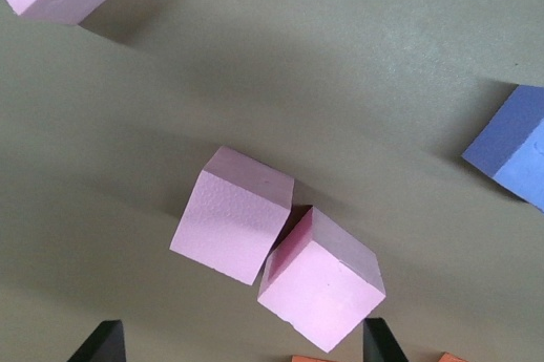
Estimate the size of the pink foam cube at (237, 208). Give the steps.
Physical size ≈ 8.2 cm
Opposite edges: (211, 266), (259, 161)
Size in pixels = √((259 − 211)² + (266 − 161)²) = 115 px
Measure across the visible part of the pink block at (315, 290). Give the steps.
Physical size ≈ 7.7 cm
Opposite edges: (290, 324), (356, 239)
Size in pixels = √((356 − 290)² + (324 − 239)²) = 108 px
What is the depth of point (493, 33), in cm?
25.8
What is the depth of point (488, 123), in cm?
27.4
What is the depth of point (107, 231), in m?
0.34
